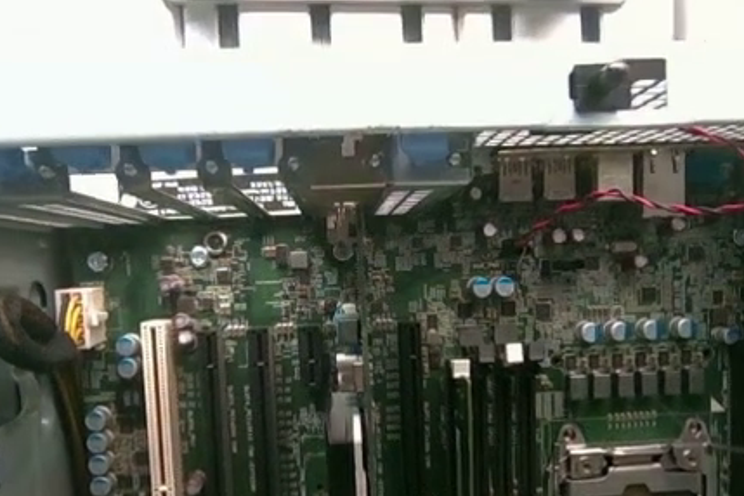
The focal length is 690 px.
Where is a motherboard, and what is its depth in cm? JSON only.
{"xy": [498, 363], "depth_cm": 28.0}
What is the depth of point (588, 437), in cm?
29.2
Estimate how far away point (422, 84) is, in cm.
13.1
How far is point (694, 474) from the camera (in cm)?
29.1
